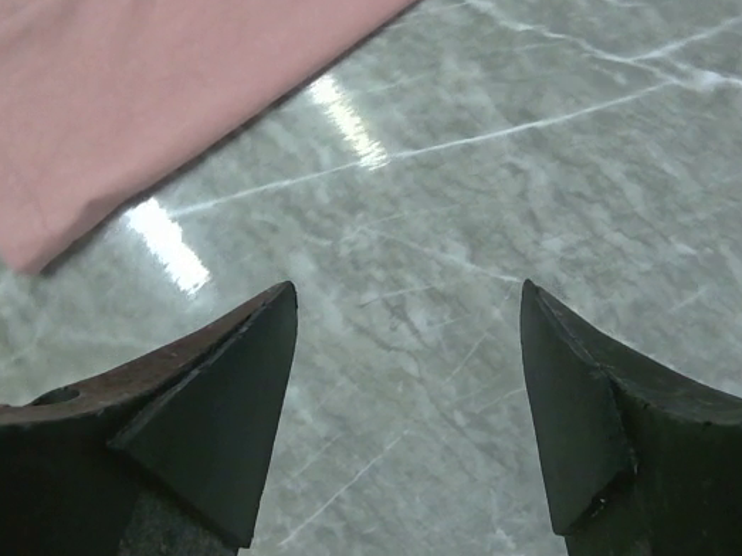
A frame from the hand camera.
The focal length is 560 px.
Input: Between the marble at (617, 118) and the image centre, which has the smaller pixel x-coordinate, the centre or the object?
Output: the centre
Input: Cropping away the half of the image without the part of the pink fabric at (135, 21), which half would be kept, right or left?
Output: left
Input: Going by the picture, should the marble at (617, 118) be shifted right or left to make it more off-centre?
Output: right
